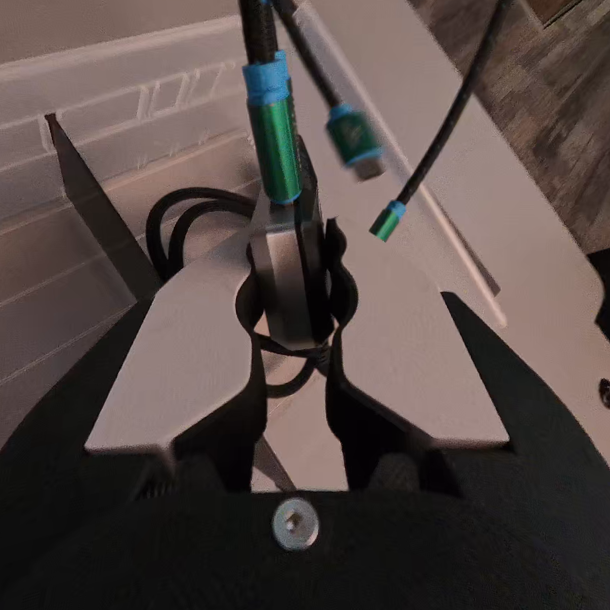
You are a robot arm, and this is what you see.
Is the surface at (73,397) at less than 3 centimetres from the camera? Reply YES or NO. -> NO.
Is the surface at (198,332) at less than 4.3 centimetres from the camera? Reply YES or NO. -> NO.
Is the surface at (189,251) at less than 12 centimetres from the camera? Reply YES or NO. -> NO.
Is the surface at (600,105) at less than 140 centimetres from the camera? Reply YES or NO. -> NO.
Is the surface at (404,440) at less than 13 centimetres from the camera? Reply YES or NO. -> YES.
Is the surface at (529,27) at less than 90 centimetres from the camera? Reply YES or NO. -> NO.
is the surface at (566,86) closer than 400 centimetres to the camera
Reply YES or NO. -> YES.
